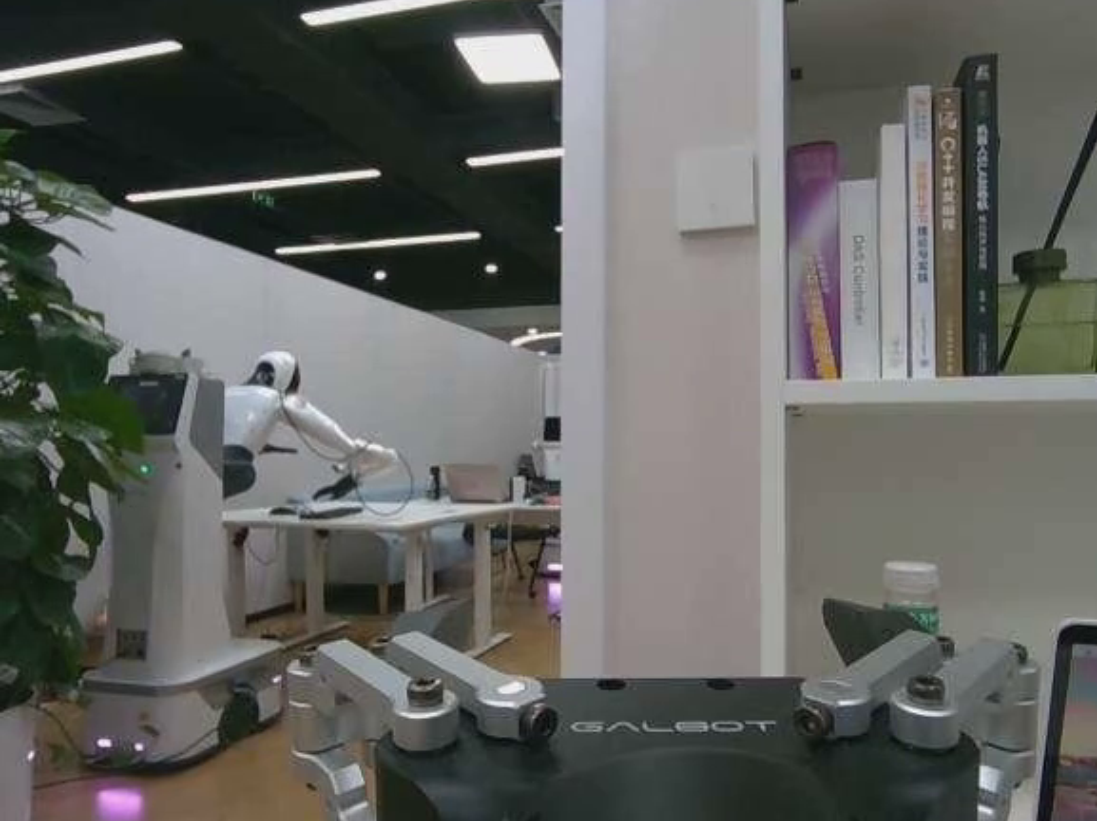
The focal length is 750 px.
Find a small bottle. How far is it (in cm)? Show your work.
Pixel: (909, 582)
Endpoints: (885, 597), (936, 597)
Size in pixels = 936 − 885 = 51 px
Physical size ≈ 3.8 cm
Depth = focal length × physical size / size in pixels = 750 × 3.8 / 51 = 55.9 cm
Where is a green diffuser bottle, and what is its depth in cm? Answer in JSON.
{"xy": [1050, 316], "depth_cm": 62.2}
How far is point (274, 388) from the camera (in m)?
2.87
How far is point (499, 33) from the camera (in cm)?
454.3
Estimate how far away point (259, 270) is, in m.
4.07
